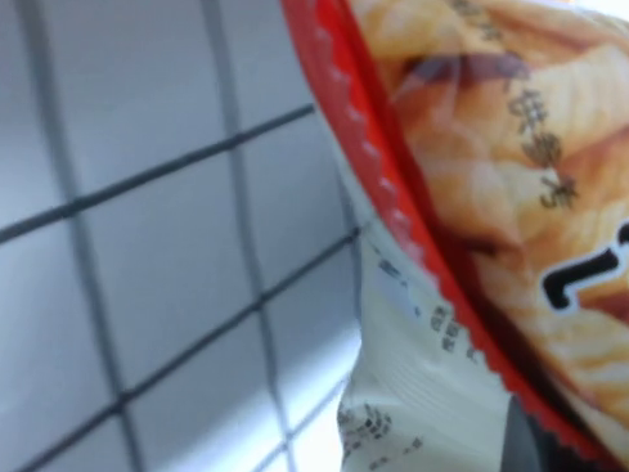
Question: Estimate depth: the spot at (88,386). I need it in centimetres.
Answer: 14.8

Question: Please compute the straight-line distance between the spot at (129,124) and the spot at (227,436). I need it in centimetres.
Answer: 7.8

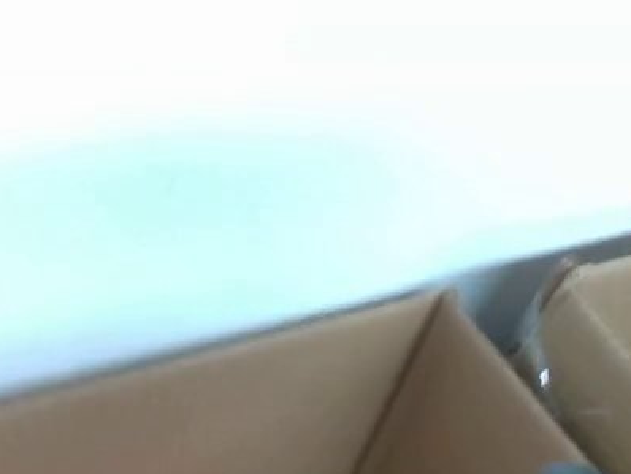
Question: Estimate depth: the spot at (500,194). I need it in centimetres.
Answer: 42.1

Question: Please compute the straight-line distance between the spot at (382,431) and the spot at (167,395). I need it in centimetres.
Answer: 14.3

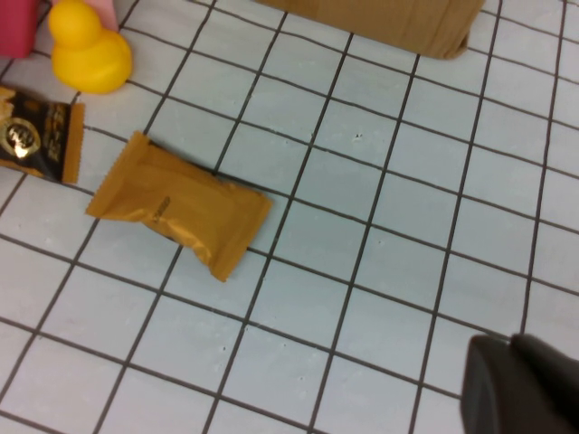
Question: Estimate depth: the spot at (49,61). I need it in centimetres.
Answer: 34.7

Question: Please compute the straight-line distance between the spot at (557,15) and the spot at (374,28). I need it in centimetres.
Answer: 15.3

